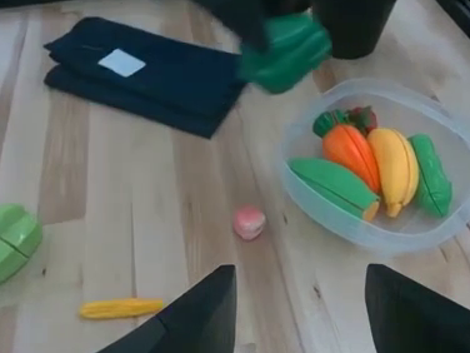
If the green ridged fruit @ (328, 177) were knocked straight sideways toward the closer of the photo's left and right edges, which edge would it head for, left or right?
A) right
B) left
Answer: A
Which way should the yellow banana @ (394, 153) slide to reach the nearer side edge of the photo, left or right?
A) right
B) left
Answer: A
